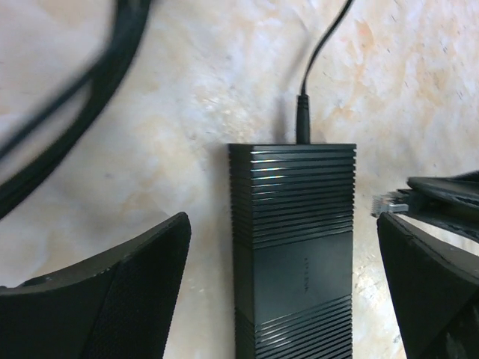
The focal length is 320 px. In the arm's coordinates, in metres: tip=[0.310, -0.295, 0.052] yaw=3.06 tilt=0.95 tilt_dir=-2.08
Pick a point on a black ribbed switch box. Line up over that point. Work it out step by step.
Black ribbed switch box: pixel (291, 179)
Where the gripper would land: (273, 218)
Error right in the picture ≈ 0.009 m
Error up in the picture ≈ 0.019 m
Picture right, in the arm's axes = (cos(yaw), sin(yaw)) = (cos(3.06), sin(3.06)) = (-0.997, 0.082)
Picture up, in the arm's axes = (-sin(yaw), cos(yaw)) = (-0.082, -0.997)
Move = error right * picture right + error up * picture up = 0.009 * (-0.997, 0.082) + 0.019 * (-0.082, -0.997) = (-0.011, -0.018) m
New position = tip + move = (0.310, -0.295) + (-0.011, -0.018) = (0.299, -0.313) m
Distance to move = sqrt((-0.011)^2 + (-0.018)^2) = 0.021 m
Lined up before moving (within 0.02 m)? 0.021 >= 0.02, so no
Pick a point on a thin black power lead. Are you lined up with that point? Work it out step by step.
Thin black power lead: pixel (301, 99)
Where the gripper would land: (273, 218)
Error right in the picture ≈ 0.021 m
Error up in the picture ≈ 0.061 m
Picture right, in the arm's axes = (cos(yaw), sin(yaw)) = (cos(3.06), sin(3.06)) = (-0.997, 0.082)
Picture up, in the arm's axes = (-sin(yaw), cos(yaw)) = (-0.082, -0.997)
Move = error right * picture right + error up * picture up = 0.021 * (-0.997, 0.082) + 0.061 * (-0.082, -0.997) = (-0.026, -0.059) m
New position = tip + move = (0.310, -0.295) + (-0.026, -0.059) = (0.284, -0.354) m
Distance to move = sqrt((-0.026)^2 + (-0.059)^2) = 0.064 m
Lined up (within 0.02 m)? 0.064 >= 0.02, so no
